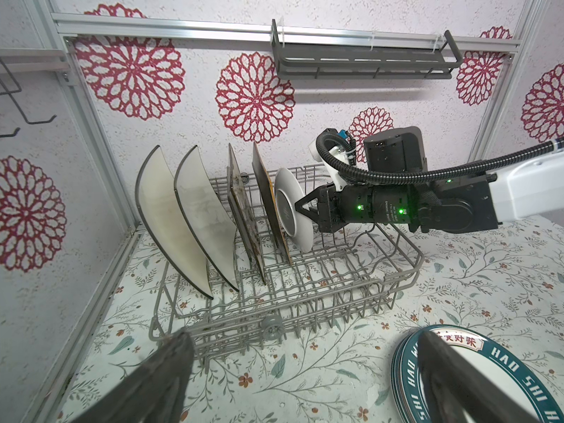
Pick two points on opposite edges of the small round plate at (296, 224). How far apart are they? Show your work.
True size ≈ 16.3 cm
Edges: (282, 168), (304, 252)
Size in pixels = √((304 - 282)² + (252 - 168)²) = 87 px
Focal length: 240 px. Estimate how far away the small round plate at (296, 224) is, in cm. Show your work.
Distance = focal length · true size / size in pixels = 240 · 16.3 / 87 = 45.0 cm
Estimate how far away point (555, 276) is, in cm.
50.7
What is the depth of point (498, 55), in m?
0.759
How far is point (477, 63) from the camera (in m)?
0.756
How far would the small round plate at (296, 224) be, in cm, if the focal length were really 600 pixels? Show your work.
Distance = focal length · true size / size in pixels = 600 · 16.3 / 87 = 112.4 cm
